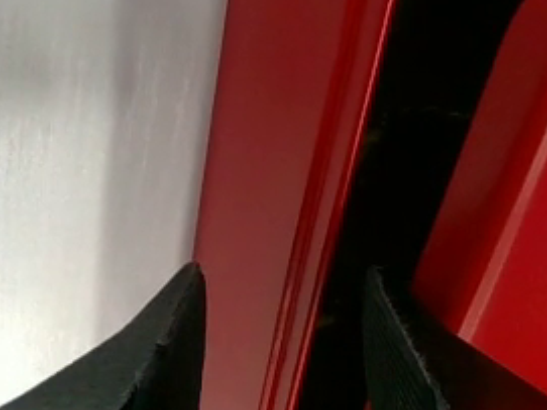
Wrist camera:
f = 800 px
The spot at column 261, row 186 and the spot at column 469, row 330: which of them is farther from the lens? The spot at column 261, row 186
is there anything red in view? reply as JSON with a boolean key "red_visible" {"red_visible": true}
Depth order question: does the spot at column 53, row 398 come after the spot at column 358, row 87 going away from the camera? True or false? False
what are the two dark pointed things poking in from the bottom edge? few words the gripper's fingers
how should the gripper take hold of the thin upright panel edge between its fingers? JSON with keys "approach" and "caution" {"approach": "keep one finger on each side of the edge, then close gently", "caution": "avoid scraping the glossy finish"}
Given 9 centimetres, is the spot at column 313, row 110 nearer the camera than that? True or false? False
